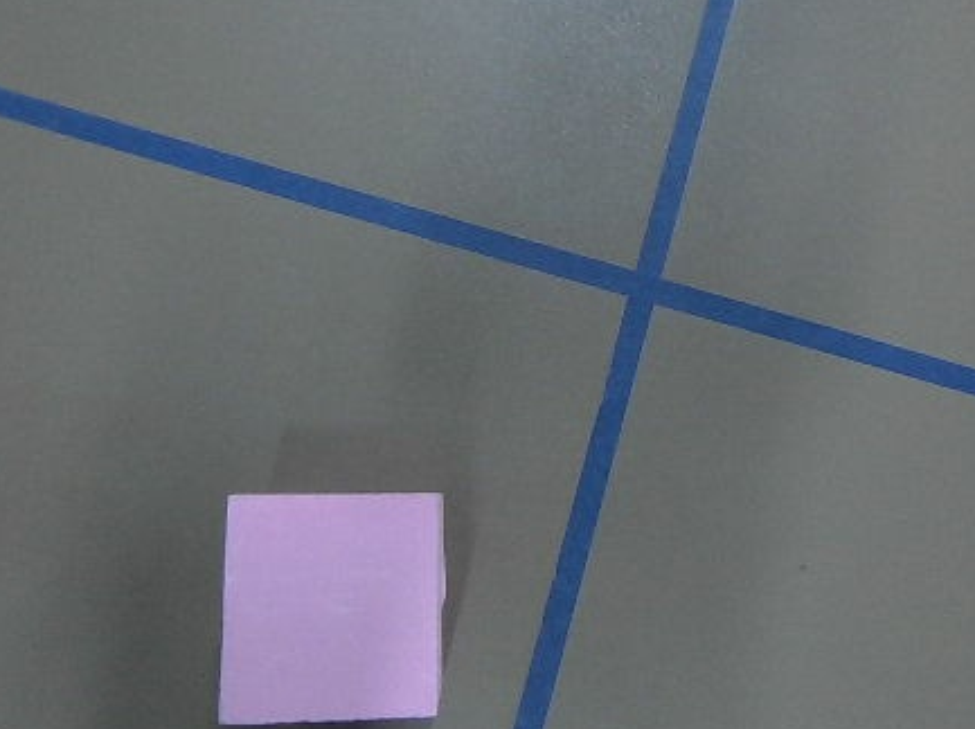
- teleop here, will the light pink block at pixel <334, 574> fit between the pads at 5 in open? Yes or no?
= Yes
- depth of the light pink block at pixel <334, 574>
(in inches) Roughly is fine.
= 12
